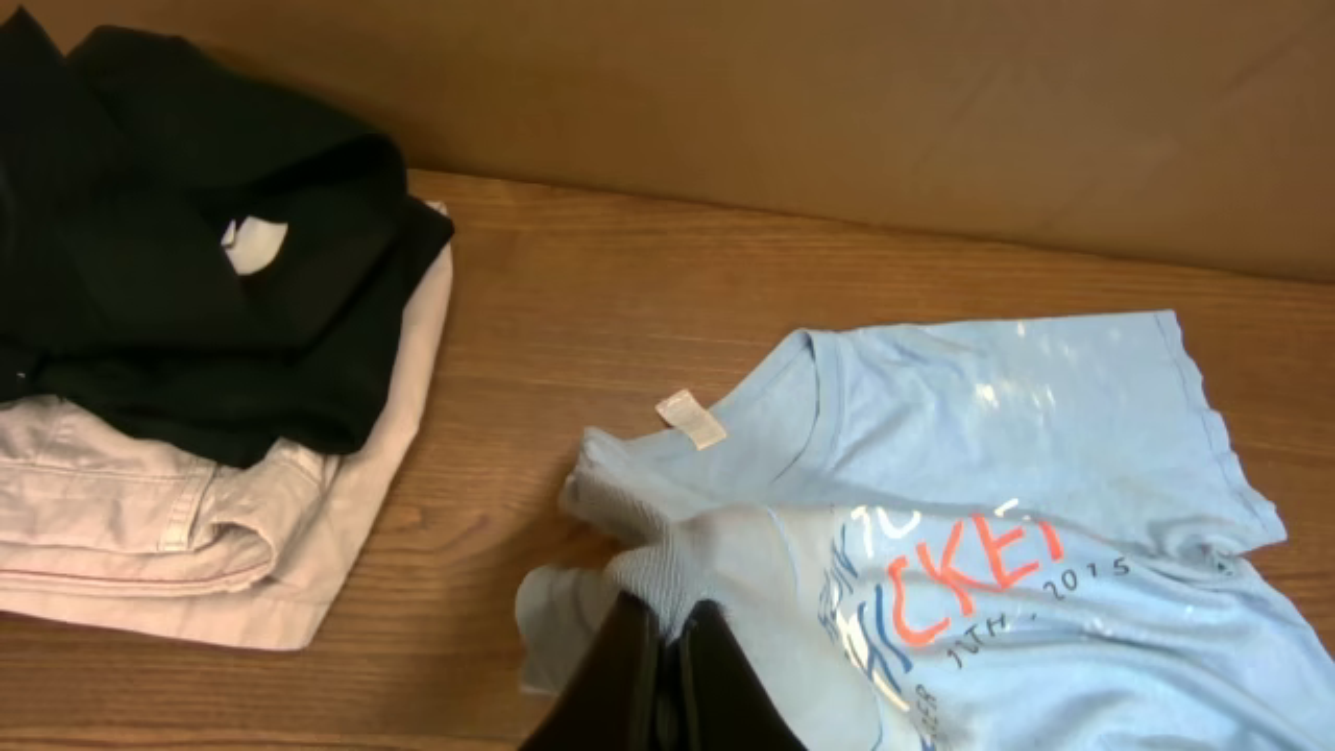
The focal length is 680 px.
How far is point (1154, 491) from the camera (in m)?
0.484
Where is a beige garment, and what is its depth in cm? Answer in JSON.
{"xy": [163, 543], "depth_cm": 30.8}
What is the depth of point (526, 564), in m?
0.408
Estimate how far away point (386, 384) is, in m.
0.348
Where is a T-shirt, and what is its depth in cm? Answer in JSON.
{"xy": [966, 520], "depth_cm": 44.2}
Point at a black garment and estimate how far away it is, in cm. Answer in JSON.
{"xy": [159, 147], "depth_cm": 30.2}
